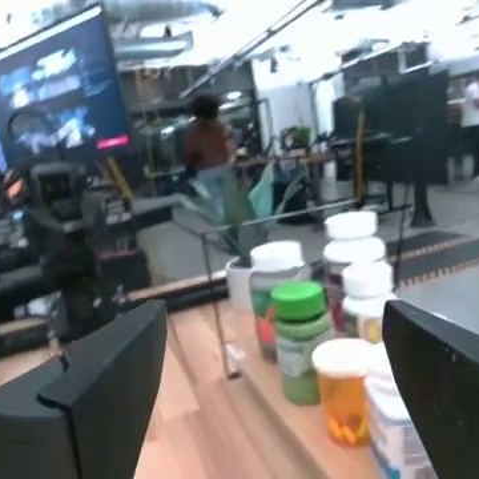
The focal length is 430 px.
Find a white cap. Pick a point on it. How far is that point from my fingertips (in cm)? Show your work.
Where the fingertips would meet: at (281, 315), depth ≈ 10.9 cm
White cap: at (276, 257), depth ≈ 41.8 cm
Ahead = object depth - fingertip depth = 41.8 - 10.9 = 30.9 cm
Right of the fingertips ≈ 2.5 cm
Down from the fingertips ≈ -0.4 cm
Total distance = sqrt(ahead^2 + right^2 + down^2) = sqrt(30.9^2 + 2.5^2 + (-0.4)^2) = 31.0 cm
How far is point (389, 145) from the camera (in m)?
3.701
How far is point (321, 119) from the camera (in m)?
4.856
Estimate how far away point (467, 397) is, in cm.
7.4
